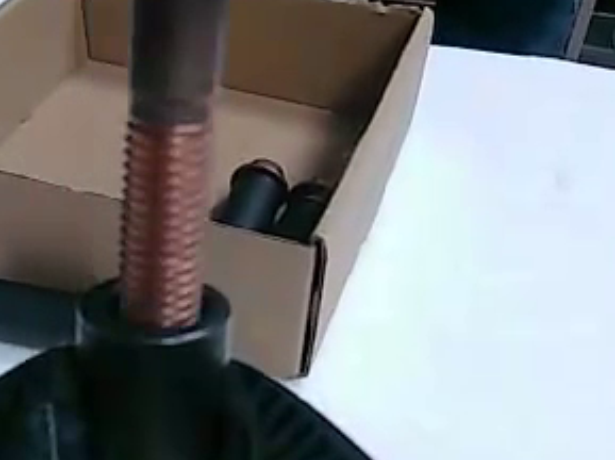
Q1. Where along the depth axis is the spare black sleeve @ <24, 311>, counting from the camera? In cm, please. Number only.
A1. 28.3

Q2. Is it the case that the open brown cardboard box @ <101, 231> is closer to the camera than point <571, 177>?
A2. yes

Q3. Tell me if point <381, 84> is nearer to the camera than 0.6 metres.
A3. yes

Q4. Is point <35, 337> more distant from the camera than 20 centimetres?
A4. yes

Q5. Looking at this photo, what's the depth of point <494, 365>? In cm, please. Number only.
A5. 29.9

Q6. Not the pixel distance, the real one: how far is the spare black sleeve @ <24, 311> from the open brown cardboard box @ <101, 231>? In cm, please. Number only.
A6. 3.4

